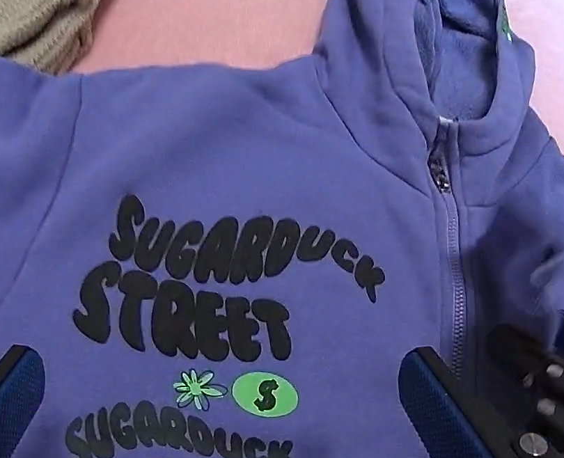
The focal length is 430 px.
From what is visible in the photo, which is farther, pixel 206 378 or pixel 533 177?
pixel 533 177

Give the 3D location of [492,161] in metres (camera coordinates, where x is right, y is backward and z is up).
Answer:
(0.141, -0.258, 0.043)

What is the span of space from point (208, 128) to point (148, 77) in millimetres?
50

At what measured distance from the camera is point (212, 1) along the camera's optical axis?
12.92 inches

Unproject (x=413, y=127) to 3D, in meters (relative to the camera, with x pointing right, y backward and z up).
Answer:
(0.082, -0.253, 0.062)

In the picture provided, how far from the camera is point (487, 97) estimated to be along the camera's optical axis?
0.307 meters

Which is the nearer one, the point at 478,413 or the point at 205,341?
the point at 478,413

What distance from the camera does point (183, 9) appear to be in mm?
314

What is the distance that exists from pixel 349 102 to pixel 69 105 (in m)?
0.162

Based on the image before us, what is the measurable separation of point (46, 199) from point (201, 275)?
80mm

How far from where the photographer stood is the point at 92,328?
156mm

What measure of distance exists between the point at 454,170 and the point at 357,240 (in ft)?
0.315

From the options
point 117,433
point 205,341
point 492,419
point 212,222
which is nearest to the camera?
point 492,419

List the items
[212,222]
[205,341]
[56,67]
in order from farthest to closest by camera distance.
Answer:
[56,67] → [212,222] → [205,341]

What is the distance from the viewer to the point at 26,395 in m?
0.089

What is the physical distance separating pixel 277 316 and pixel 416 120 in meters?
0.154

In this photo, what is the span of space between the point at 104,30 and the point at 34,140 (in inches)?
6.10

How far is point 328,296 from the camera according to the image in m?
0.191

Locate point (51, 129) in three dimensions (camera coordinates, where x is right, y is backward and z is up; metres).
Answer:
(-0.112, -0.185, 0.050)

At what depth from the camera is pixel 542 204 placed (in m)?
0.257

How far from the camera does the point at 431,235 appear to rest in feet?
0.741

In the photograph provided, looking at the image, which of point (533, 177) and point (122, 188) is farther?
point (533, 177)

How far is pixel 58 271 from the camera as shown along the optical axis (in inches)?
6.42
